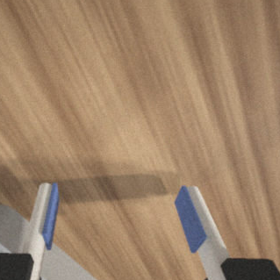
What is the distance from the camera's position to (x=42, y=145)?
4.68 inches

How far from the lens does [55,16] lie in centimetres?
9.9

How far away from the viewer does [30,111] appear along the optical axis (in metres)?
0.111

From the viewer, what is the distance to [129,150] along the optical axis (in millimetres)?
127

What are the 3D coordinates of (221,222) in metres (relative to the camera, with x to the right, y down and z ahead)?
(0.053, 0.057, 0.151)

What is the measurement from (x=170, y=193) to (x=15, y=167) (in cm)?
10.5

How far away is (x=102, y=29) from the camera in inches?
4.09

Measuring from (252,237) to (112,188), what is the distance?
103mm

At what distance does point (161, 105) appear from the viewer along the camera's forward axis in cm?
12.0

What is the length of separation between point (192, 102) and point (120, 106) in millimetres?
39

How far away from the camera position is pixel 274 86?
0.406ft

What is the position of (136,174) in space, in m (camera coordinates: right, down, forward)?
(-0.004, 0.022, 0.133)

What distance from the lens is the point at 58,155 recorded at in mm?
122

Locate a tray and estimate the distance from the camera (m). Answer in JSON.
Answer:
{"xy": [58, 272], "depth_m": 0.132}
